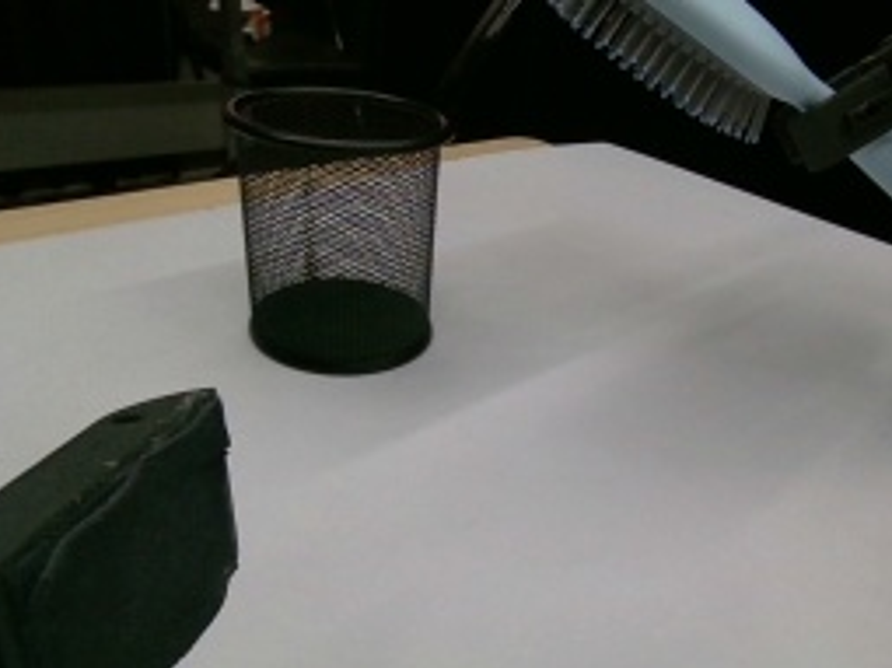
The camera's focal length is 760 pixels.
1. What does the cup measure lengthwise in cm? Return JSON.
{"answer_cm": 12.7}
2. please estimate depth for the brush
I need it in cm. Return JSON.
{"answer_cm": 29.2}
3. How far should the jaws open to grab the cup in cm? Return JSON.
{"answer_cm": 7.4}
4. depth from camera for the cup
I need it in cm. Return JSON.
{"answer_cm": 27.0}
